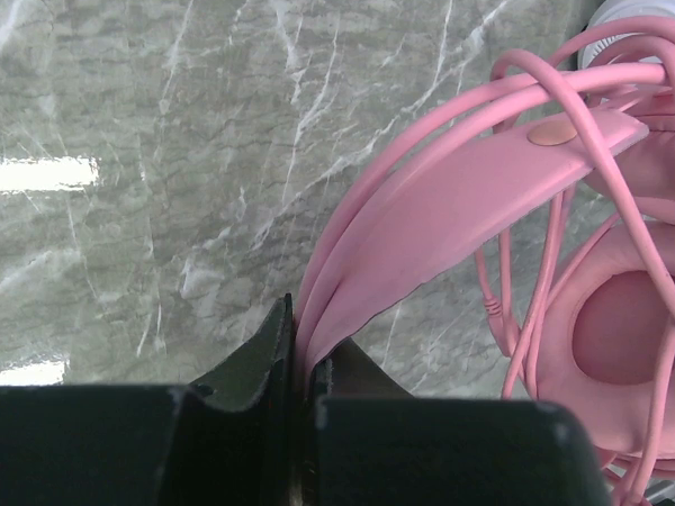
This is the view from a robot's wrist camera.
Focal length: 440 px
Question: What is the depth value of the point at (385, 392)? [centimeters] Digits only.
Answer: 7.9

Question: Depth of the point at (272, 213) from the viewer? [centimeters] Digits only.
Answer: 26.5

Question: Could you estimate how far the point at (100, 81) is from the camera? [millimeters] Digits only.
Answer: 221

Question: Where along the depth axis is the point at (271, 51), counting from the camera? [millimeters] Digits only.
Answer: 255

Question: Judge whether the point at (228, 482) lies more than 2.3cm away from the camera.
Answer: yes

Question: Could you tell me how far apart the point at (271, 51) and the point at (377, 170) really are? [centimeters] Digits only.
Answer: 17.8

